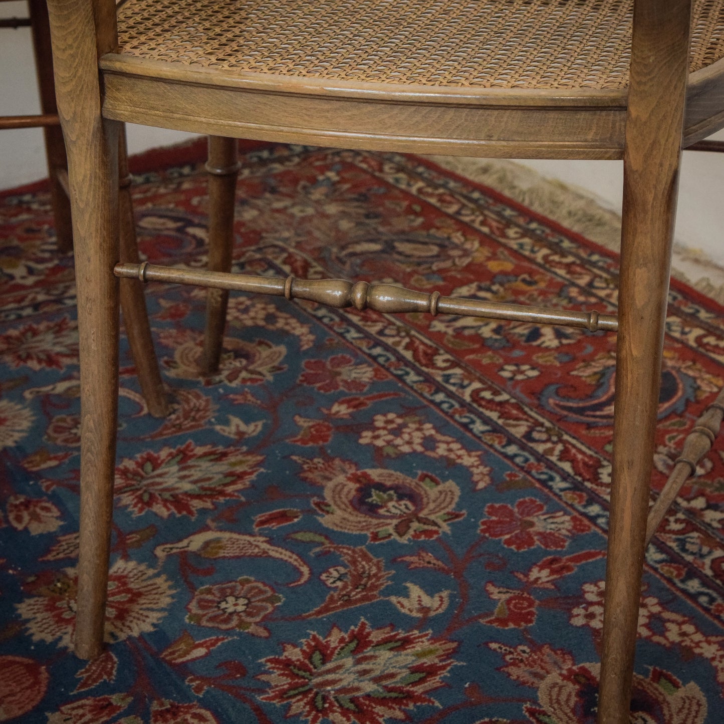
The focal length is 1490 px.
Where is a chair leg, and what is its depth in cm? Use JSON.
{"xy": [97, 368], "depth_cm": 116.1}
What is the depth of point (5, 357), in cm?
166.2
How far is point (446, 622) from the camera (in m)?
1.257
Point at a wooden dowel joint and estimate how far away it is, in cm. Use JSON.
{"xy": [367, 297], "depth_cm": 112.9}
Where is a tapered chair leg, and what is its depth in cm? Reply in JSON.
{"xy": [138, 300], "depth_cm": 147.3}
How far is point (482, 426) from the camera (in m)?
1.528
